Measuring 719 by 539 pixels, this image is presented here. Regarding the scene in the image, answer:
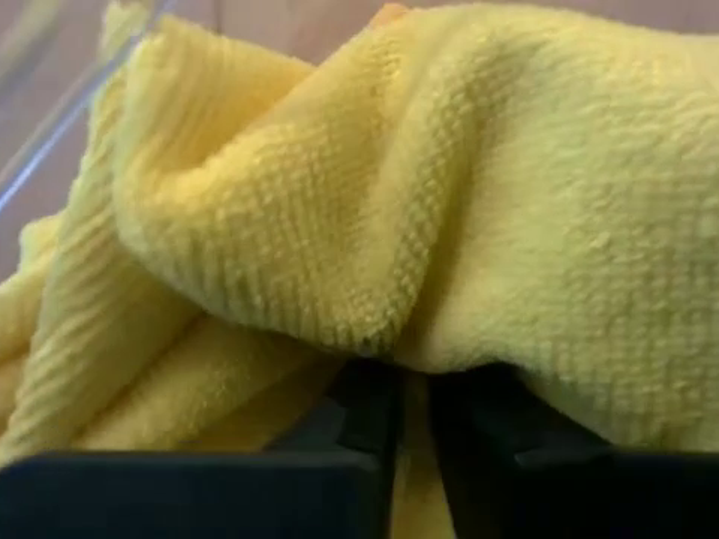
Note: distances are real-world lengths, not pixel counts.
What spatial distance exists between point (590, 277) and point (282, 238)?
4.8 cm

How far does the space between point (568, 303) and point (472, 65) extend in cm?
4.1

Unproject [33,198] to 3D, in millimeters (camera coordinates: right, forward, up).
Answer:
(-104, 157, 23)

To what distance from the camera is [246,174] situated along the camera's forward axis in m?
0.08

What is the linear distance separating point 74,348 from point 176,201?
3.2cm

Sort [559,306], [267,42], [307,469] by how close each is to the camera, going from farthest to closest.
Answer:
[267,42] → [559,306] → [307,469]

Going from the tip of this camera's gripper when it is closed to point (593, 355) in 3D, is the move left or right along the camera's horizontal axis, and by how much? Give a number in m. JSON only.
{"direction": "right", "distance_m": 0.022}

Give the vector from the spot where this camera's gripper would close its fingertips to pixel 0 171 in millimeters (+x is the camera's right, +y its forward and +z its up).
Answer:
(-127, 47, 51)

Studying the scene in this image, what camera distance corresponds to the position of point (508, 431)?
0.06m

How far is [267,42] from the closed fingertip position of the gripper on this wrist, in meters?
0.10

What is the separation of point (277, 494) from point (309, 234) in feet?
0.17

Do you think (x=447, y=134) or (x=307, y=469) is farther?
(x=447, y=134)

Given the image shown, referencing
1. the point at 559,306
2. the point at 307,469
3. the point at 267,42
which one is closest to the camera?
the point at 307,469

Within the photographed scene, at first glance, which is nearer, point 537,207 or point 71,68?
point 537,207

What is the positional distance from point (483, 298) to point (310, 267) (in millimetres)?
29

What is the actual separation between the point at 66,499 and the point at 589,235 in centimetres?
6.9

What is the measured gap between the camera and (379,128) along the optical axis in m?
0.09

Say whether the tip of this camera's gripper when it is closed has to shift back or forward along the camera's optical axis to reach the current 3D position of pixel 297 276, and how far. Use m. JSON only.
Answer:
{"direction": "back", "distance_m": 0.027}

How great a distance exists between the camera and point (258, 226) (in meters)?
0.08

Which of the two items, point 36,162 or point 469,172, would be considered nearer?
point 469,172

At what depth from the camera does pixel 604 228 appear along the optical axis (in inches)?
2.74

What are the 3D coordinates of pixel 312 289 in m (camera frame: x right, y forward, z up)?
(-0.008, 0.082, -0.003)

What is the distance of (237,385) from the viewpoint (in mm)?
90

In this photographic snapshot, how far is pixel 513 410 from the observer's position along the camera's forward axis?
69 mm

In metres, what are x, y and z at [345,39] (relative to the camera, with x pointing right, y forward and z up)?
(-0.004, 0.142, 0.067)

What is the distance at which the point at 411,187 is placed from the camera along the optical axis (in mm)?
80

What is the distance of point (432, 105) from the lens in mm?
79
